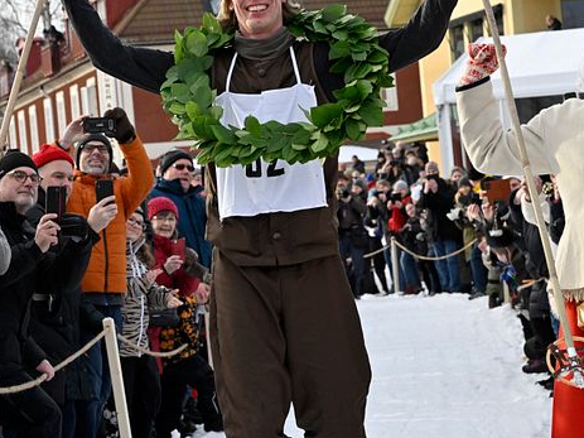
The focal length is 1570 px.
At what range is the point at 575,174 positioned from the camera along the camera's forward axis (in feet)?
17.4

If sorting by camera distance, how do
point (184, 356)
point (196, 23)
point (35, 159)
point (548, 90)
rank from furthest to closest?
point (196, 23), point (548, 90), point (184, 356), point (35, 159)

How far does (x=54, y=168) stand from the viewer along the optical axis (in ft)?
26.1

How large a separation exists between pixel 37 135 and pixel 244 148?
5284 cm

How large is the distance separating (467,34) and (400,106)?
1102 cm

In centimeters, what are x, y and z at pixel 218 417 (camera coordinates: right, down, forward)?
(-49, 133, 1055)

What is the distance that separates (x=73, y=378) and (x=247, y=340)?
318cm

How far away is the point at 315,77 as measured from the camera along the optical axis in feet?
17.2

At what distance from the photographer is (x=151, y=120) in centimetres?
4392

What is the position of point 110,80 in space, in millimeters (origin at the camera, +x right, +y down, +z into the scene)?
(-4988, -3813, 43159)

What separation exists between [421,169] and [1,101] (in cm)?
3350

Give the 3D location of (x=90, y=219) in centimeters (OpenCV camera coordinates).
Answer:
(-93, 0, 728)

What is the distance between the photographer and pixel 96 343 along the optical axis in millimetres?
8310

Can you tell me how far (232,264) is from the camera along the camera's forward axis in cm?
511

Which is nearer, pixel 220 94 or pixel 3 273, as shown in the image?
pixel 220 94

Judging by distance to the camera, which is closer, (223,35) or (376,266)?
(223,35)

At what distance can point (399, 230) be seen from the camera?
73.7ft

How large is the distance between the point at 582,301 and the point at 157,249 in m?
5.10

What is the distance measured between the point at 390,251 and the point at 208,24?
748 inches

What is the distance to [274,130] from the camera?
16.6 ft

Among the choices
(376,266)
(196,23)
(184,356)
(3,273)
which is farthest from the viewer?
(196,23)

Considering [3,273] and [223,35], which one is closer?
[223,35]

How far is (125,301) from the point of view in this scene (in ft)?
30.2
